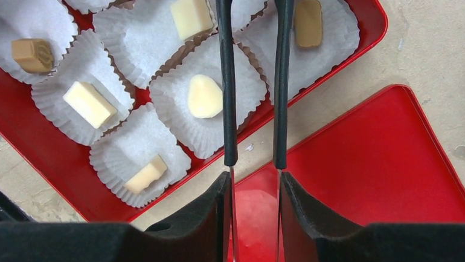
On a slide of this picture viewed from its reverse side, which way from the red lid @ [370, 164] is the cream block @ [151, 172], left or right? Right
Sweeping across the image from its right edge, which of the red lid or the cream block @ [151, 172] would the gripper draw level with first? The red lid
